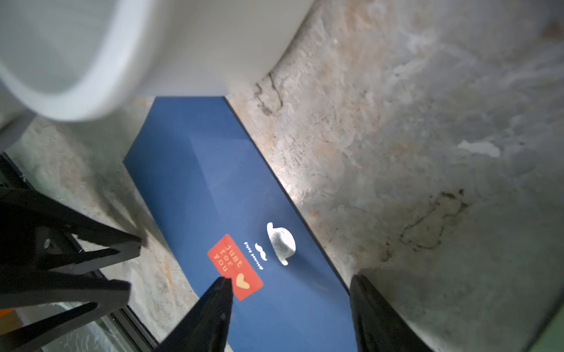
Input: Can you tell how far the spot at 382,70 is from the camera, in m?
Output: approximately 0.072 metres
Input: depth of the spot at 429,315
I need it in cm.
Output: approximately 8.7 centimetres
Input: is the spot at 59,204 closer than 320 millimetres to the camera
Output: yes
